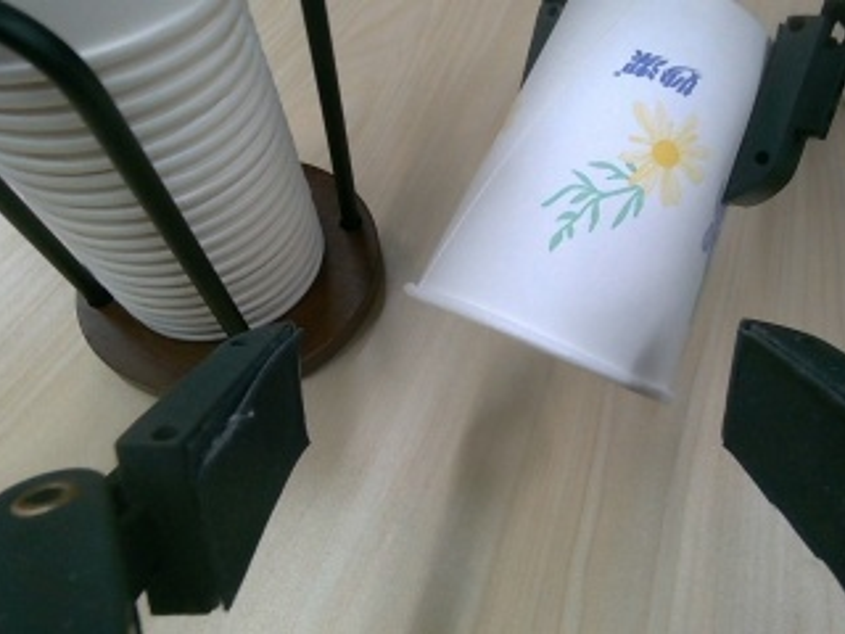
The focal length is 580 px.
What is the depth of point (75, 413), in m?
0.186
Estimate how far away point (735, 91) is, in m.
0.118
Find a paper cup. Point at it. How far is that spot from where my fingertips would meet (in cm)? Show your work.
Where the fingertips would meet: pixel (508, 355), depth ≈ 11.4 cm
Paper cup: pixel (569, 260), depth ≈ 10.8 cm
Forward = object depth − fingertip depth = 10.8 − 11.4 = -0.6 cm
Right of the fingertips ≈ 1.1 cm
Down from the fingertips ≈ -1.8 cm
Straight-line distance = √(forward² + right² + down²) = √((-0.6)² + 1.1² + (-1.8)²) = 2.2 cm
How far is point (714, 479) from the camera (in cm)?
18.0
